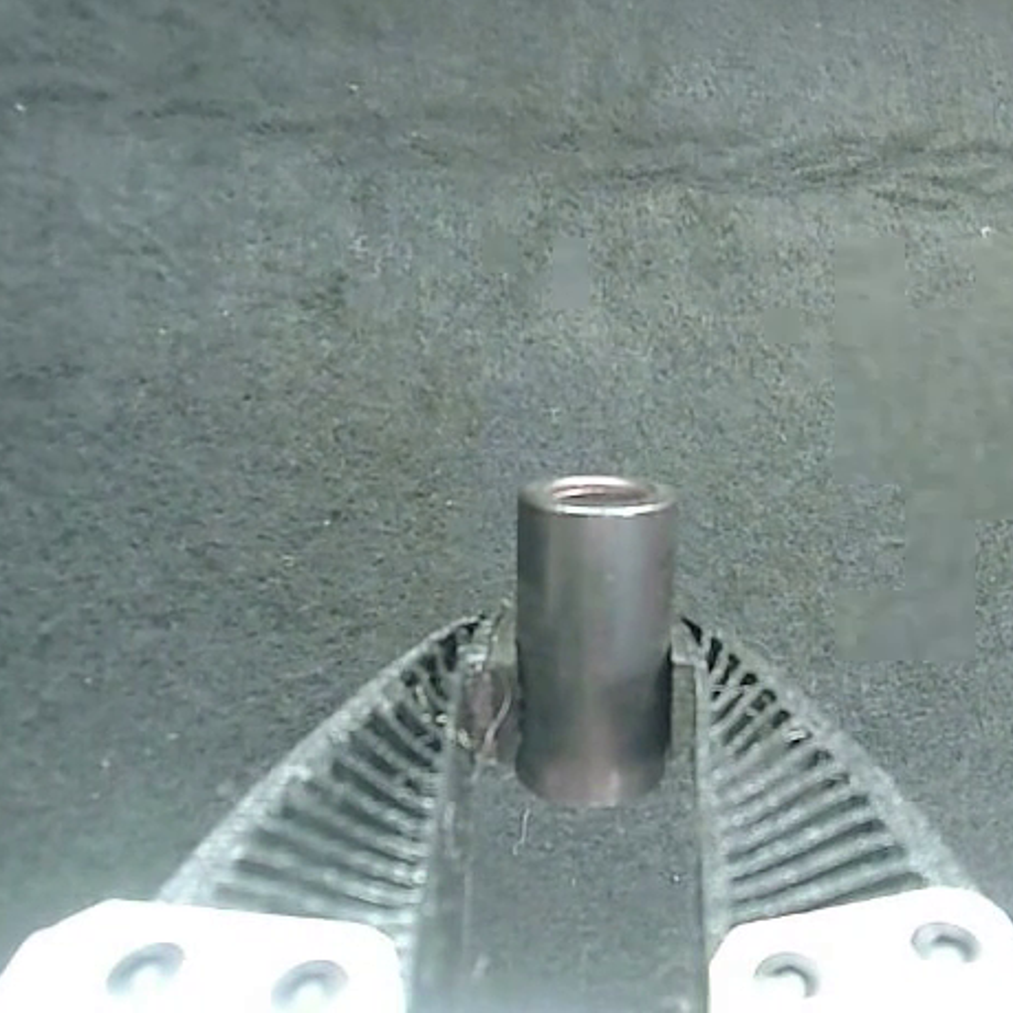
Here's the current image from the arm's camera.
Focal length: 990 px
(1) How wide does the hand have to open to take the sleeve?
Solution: 1.8 centimeters
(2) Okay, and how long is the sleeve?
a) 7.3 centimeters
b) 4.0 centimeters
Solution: b
